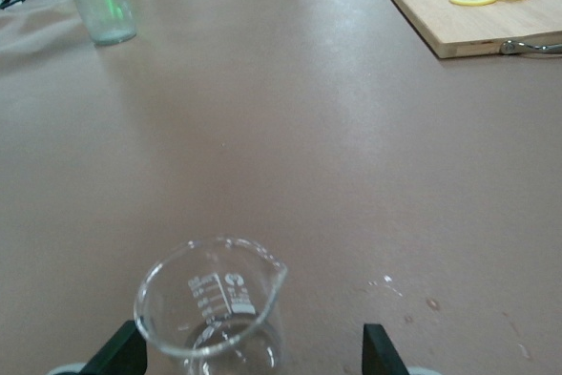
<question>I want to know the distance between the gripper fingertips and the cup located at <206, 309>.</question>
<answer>Looks like 2.6 cm.</answer>
